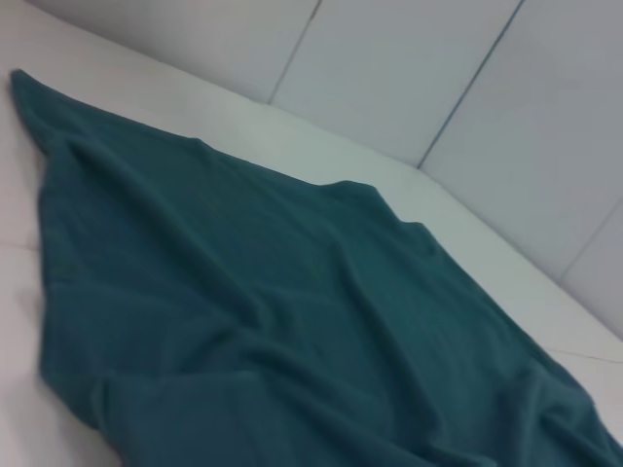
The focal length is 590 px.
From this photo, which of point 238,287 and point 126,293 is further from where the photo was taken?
point 238,287

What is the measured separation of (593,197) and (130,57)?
28.10 inches

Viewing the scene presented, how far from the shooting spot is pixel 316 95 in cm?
101.8

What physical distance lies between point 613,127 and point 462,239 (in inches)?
12.00

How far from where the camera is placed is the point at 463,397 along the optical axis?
42.8 centimetres

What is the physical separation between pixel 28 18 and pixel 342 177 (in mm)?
433

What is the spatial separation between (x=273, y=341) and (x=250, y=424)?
8.0 cm

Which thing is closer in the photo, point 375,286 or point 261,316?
point 261,316

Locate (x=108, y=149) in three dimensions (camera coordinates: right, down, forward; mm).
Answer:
(-153, -69, 463)

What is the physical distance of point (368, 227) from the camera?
630 millimetres

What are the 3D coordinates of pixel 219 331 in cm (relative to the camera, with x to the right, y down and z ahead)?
(-4.8, 5.3, 33.4)

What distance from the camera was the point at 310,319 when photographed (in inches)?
16.24

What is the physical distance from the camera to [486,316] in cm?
59.7

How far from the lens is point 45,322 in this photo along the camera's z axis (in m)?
0.281

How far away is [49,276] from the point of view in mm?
311

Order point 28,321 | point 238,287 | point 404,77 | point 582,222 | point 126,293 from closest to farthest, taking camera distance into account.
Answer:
point 28,321 → point 126,293 → point 238,287 → point 582,222 → point 404,77

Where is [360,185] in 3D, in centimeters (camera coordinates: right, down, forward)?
(6.3, -6.1, 68.1)

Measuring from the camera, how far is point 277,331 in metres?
0.374

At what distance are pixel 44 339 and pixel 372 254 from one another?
36.2cm

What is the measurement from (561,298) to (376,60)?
494 mm

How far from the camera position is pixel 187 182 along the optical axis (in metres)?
0.508

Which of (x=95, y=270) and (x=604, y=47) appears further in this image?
(x=604, y=47)

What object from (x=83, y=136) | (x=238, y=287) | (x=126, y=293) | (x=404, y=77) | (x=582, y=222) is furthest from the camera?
(x=404, y=77)
